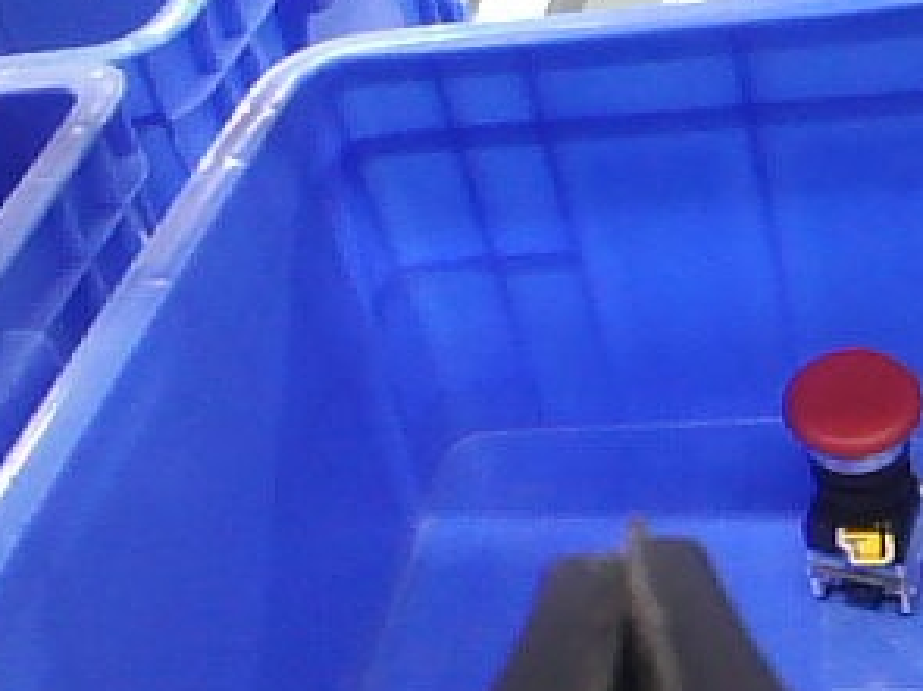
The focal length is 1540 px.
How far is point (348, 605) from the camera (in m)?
0.471
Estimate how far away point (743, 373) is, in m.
0.521
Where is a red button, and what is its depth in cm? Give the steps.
Position in the image: (852, 401)
Opposite edges: (786, 403), (921, 403)
Apparent size = 921 - 786 = 135 px
Physical size: about 3.7 cm
Depth = focal length * physical size / apparent size = 1540 * 3.7 / 135 = 42.2 cm
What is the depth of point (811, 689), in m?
0.449
